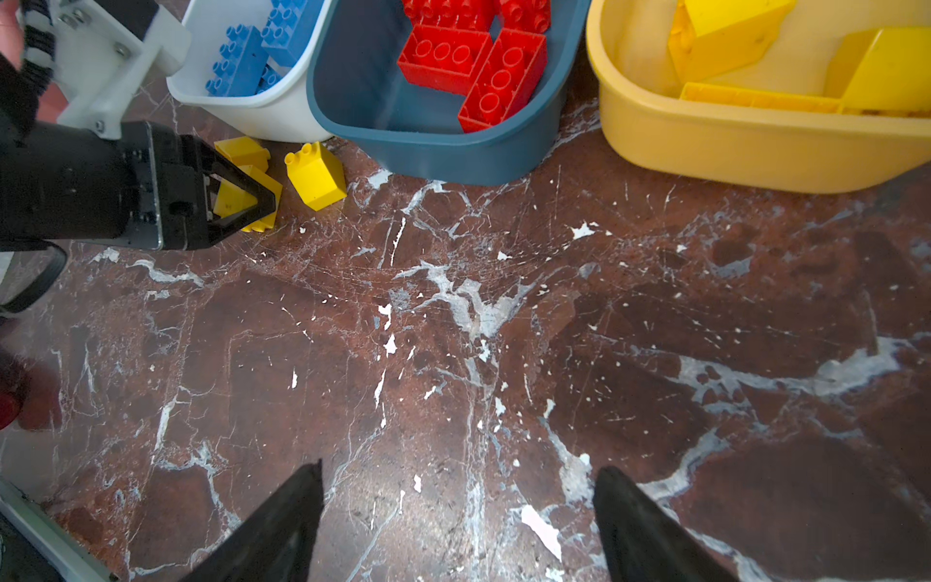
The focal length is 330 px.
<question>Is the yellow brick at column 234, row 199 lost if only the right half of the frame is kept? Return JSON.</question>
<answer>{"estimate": "yes"}</answer>
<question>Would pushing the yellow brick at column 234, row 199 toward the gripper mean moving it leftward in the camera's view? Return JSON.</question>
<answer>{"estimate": "no"}</answer>
